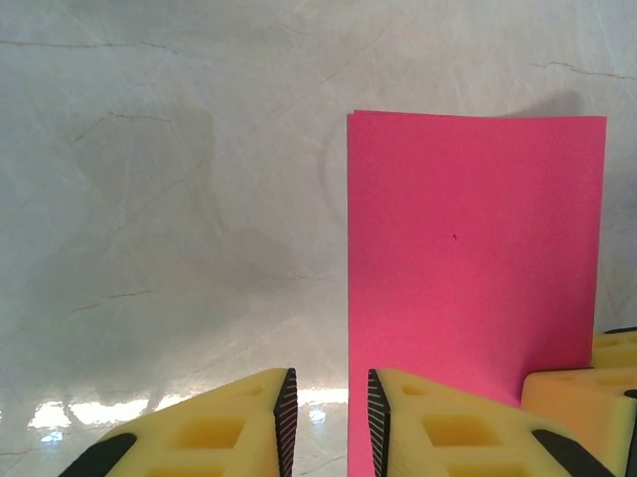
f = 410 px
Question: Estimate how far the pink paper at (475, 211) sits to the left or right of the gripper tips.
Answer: Roughly 1.9 inches right for the pink paper.

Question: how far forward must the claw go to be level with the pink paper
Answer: Roughly 2.2 inches ahead of the tips.

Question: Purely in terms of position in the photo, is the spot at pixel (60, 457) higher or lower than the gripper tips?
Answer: The spot at pixel (60, 457) is lower in the photo.

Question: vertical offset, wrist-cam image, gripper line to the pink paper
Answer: That's 0.8 inches up, gripper frame.

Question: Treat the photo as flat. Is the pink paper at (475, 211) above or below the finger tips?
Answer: The pink paper at (475, 211) appears above the finger tips in the photo.

